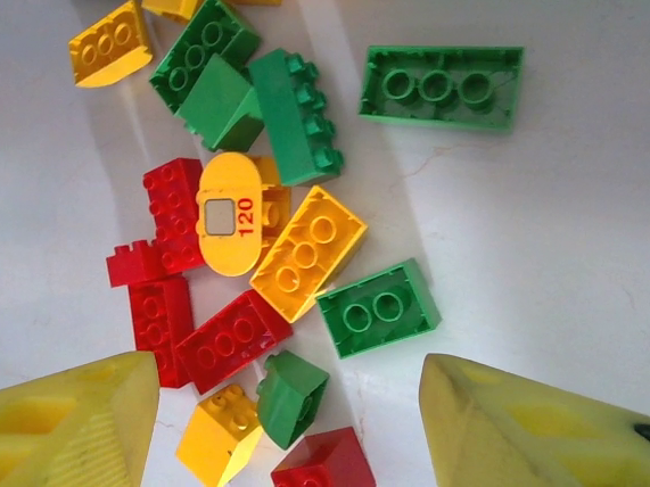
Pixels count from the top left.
**Does nudging the yellow brick at (112, 49) on its right side, as the camera sees it, move it farther or closer, relative to the green brick at (388, 307)?**
farther

**Going sideways from the left border of the picture to the yellow brick at (112, 49), would the path cross the green brick at (388, 307)'s horizontal position?**
no

